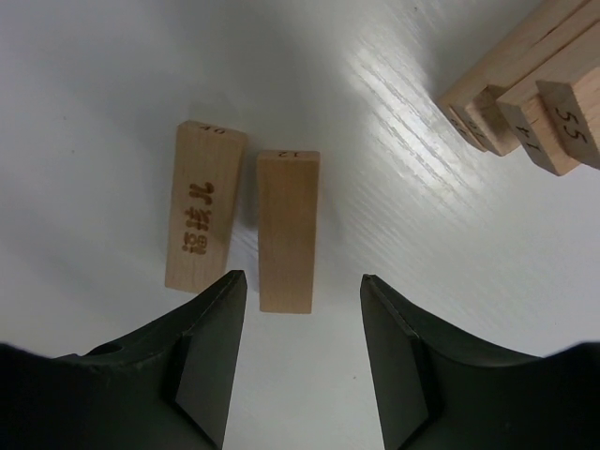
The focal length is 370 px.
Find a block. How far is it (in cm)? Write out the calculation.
Pixel: (209, 150)
Endpoints: (171, 203), (233, 213)
Apparent size = √((233 - 171)² + (213 - 203)²) = 63 px
True size ≈ 2.6 cm
Distance = focal length × true size / apparent size = 370 × 2.6 / 63 = 15.3 cm
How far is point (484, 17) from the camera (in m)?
0.133
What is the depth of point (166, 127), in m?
0.150
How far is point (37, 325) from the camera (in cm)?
19.6
